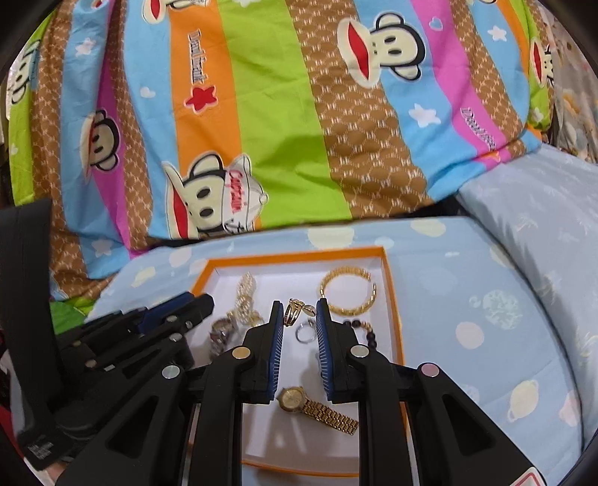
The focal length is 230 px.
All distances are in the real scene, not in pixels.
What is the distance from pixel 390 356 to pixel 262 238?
0.762 ft

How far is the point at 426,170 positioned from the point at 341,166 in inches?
5.73

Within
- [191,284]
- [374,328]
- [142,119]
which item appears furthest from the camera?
[142,119]

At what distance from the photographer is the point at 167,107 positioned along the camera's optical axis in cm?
34.8

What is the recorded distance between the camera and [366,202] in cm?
37.1

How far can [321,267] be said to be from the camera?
254 millimetres

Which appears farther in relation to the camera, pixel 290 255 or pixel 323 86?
pixel 323 86

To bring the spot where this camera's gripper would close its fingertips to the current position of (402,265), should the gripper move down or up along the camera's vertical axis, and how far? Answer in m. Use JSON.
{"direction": "up", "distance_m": 0.021}

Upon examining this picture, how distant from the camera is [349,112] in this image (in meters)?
0.350

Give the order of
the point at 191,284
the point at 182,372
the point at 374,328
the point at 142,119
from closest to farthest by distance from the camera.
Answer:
the point at 182,372 < the point at 374,328 < the point at 191,284 < the point at 142,119

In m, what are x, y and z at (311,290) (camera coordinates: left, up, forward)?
(-0.011, -0.041, 0.242)

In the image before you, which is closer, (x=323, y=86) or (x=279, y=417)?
(x=279, y=417)

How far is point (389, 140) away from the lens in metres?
0.350

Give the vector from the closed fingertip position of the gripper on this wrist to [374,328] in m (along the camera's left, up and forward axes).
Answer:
(-0.065, -0.031, 0.062)

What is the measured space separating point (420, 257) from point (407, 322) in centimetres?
9.1

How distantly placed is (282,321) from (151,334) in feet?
0.249

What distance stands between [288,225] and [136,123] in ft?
1.462

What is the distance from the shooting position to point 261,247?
0.315 metres

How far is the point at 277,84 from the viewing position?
35.4cm

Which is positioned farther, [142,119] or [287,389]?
[142,119]

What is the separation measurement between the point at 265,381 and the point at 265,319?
0.161 metres

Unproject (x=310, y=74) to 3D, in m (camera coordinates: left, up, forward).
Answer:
(-0.019, 0.333, 0.342)

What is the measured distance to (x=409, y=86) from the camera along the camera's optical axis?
33.6cm

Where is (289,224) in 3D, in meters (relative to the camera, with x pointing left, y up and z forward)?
(0.019, 0.045, 0.387)

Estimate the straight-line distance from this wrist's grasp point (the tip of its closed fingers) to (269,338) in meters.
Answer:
0.043

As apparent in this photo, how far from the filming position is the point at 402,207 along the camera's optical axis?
1.116 feet

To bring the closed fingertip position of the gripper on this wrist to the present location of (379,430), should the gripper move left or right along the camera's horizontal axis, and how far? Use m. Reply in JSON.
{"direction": "right", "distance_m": 0.019}
